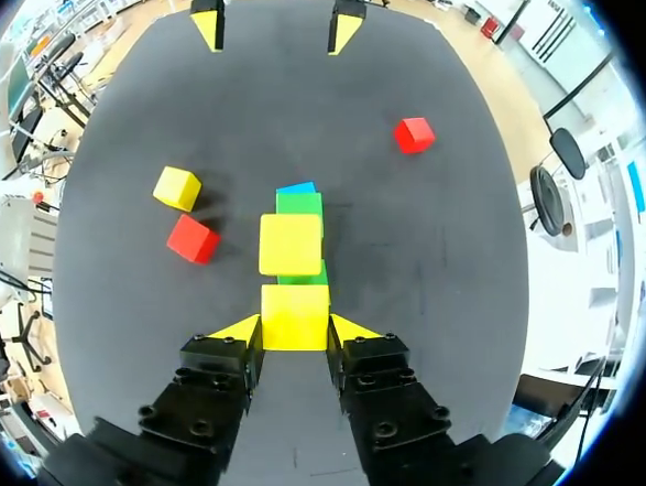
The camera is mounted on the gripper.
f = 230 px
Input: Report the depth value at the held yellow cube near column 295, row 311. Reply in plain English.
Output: The camera is 95 mm from the held yellow cube near column 295, row 311.
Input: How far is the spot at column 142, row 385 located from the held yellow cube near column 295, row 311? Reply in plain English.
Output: ~222 mm
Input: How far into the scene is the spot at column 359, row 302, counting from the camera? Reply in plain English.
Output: I'd say 203 mm.
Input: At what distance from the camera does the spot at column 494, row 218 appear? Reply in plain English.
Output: Around 244 mm.
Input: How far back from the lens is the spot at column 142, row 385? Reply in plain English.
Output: Approximately 154 mm.
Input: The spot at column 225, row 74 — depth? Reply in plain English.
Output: The camera is 222 mm from the spot at column 225, row 74.
